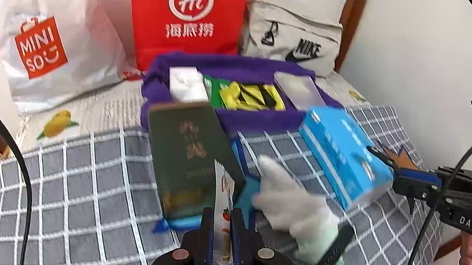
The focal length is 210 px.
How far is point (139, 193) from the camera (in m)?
0.218
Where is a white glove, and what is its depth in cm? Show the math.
Position in the image: (287, 196)
Edge pixels: (269, 224), (309, 192)
Size in the image = √((309 - 269)² + (224 - 192)²) = 51 px
Actual size ≈ 5.4 cm
Depth = focal length · actual size / size in the image = 210 · 5.4 / 51 = 22.2 cm
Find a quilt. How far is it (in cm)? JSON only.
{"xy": [67, 196], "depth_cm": 19.7}
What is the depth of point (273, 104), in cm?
32.6
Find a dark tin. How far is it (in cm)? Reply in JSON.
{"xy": [187, 156], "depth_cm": 18.7}
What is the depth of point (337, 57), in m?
0.662
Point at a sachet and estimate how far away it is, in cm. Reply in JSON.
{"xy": [223, 213], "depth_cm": 10.6}
